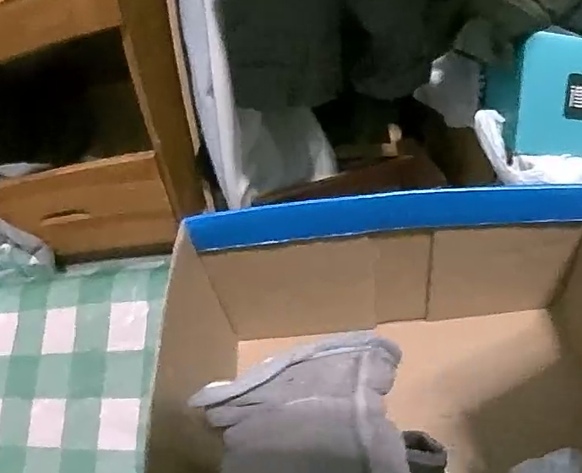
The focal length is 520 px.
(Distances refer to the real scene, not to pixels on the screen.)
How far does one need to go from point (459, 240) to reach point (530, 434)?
12.1 centimetres

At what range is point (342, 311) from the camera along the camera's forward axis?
313 millimetres

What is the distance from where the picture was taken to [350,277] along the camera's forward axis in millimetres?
291

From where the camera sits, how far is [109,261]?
0.893 m

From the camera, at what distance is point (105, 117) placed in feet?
2.842

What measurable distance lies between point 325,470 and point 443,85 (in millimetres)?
544

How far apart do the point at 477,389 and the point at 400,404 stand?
48mm

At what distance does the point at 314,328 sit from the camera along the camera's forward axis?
32.6 centimetres

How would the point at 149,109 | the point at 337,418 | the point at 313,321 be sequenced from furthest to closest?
the point at 149,109, the point at 313,321, the point at 337,418

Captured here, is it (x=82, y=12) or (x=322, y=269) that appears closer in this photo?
(x=322, y=269)

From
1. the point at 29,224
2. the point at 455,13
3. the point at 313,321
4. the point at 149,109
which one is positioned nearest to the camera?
the point at 313,321

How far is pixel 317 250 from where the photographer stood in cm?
27.5

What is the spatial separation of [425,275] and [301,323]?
3.31 inches

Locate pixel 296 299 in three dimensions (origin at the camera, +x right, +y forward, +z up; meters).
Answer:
(0.003, 0.305, -0.037)

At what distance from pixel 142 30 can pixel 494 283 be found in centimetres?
55.9

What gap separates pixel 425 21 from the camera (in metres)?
0.517

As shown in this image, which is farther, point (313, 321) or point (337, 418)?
point (313, 321)

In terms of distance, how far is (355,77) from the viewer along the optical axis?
1.838ft

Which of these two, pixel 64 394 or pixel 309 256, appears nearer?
pixel 309 256

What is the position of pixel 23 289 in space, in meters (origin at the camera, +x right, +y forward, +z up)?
(-0.221, 0.385, -0.030)

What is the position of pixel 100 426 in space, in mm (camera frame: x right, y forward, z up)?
(-132, 313, -116)

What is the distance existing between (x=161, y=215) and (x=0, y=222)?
0.294 metres

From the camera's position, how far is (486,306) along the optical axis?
0.310m
